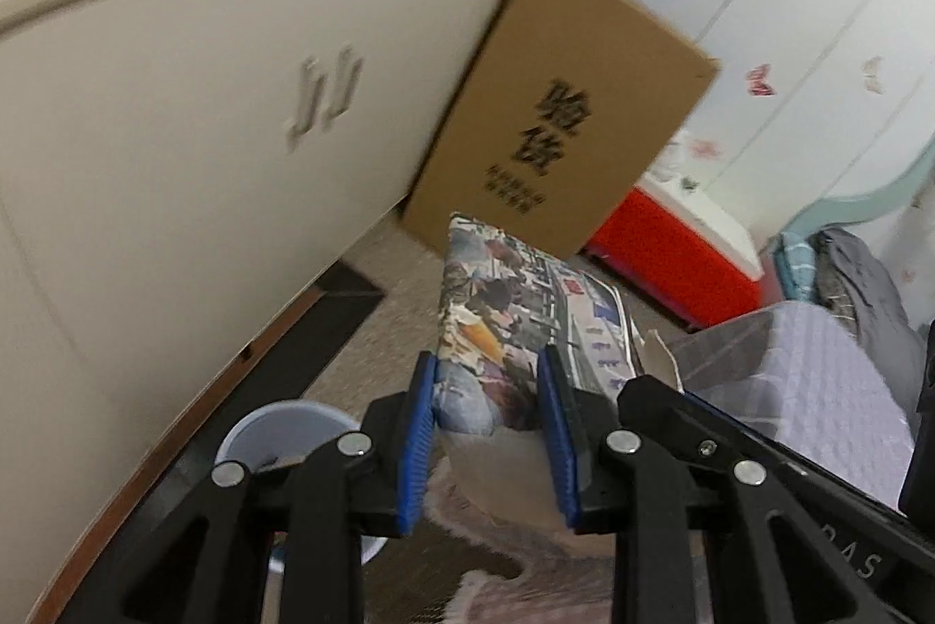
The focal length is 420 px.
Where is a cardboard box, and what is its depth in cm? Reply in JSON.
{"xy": [579, 86], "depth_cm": 82.3}
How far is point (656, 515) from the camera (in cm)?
5.6
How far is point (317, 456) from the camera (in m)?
0.072
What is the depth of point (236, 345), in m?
0.669
